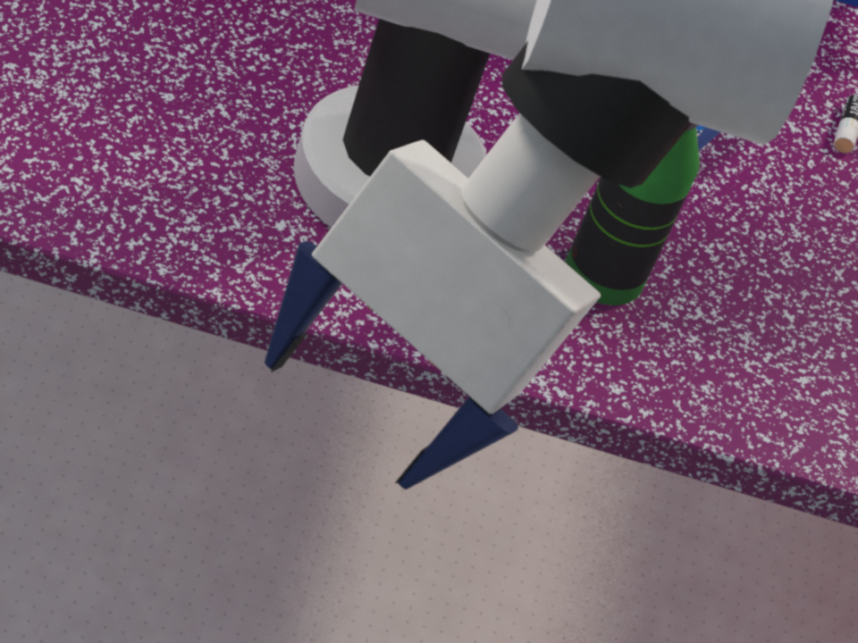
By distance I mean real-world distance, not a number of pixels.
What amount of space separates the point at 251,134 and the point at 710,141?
0.326 meters

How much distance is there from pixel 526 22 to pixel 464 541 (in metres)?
1.060

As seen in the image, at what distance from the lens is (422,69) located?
1.372 meters

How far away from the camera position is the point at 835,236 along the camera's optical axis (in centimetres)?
156.7

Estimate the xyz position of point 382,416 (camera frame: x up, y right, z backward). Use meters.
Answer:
(-0.098, -0.048, -2.385)

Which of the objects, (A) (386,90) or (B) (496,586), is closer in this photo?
(A) (386,90)

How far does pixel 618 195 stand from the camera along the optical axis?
55.51 inches

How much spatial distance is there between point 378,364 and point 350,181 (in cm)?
11.9

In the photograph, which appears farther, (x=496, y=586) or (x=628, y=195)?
(x=496, y=586)

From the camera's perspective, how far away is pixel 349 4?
1601 mm

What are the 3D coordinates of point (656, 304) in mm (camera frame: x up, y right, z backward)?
(11, 146, -1484)

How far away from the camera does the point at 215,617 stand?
7.141 ft

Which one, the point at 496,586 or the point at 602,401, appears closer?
the point at 602,401

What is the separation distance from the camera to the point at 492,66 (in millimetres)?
1595

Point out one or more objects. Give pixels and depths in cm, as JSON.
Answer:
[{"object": "battery", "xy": [847, 126], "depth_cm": 162.4}]

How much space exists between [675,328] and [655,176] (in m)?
0.126

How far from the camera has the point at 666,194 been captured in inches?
55.04

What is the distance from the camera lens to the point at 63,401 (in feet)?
7.540
